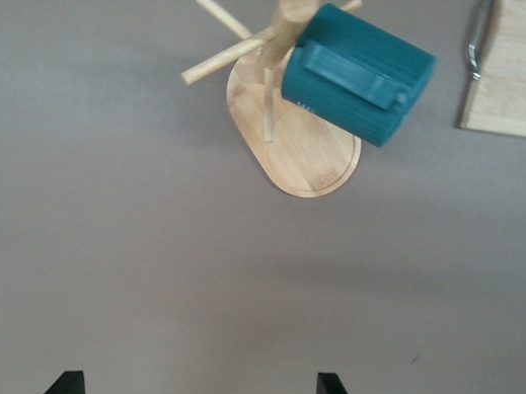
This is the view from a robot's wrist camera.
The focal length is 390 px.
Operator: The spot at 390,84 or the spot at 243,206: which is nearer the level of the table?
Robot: It's the spot at 243,206.
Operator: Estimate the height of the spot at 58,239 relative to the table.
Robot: Its height is 0.0cm.
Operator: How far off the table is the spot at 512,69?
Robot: It's 1.6cm up.
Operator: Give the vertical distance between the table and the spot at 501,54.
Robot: Its height is 1.6cm.
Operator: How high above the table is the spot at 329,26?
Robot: Its height is 24.7cm.
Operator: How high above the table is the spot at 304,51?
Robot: Its height is 25.1cm.
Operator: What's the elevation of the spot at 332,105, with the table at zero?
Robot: Its height is 24.1cm.
